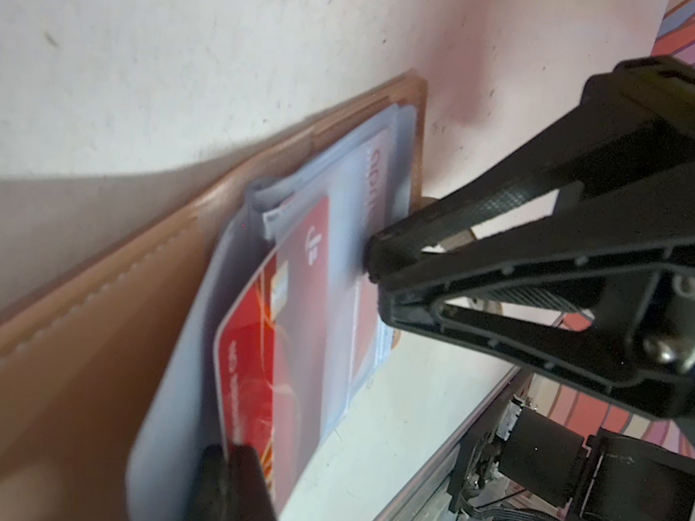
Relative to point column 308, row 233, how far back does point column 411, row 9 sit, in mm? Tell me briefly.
Approximately 20 mm.
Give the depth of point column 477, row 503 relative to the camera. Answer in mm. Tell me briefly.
It's 481 mm away.
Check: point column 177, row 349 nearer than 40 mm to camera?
No
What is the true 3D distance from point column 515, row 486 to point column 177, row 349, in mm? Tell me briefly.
Best guess: 478 mm.
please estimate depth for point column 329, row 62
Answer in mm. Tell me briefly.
I'd say 112 mm.
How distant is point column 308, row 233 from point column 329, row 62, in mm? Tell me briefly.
It comes to 39 mm.
